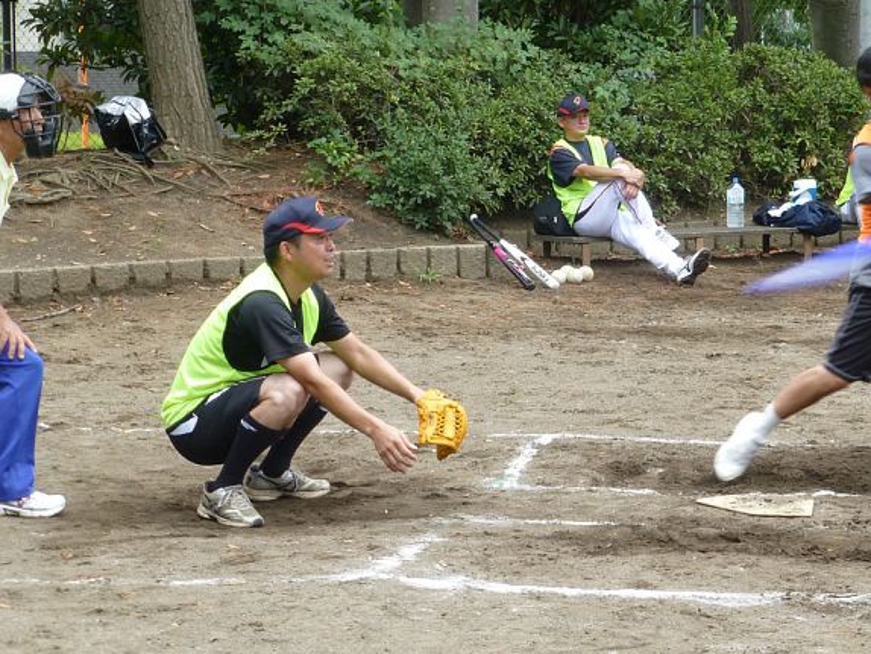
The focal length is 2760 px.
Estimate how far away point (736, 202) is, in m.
17.253
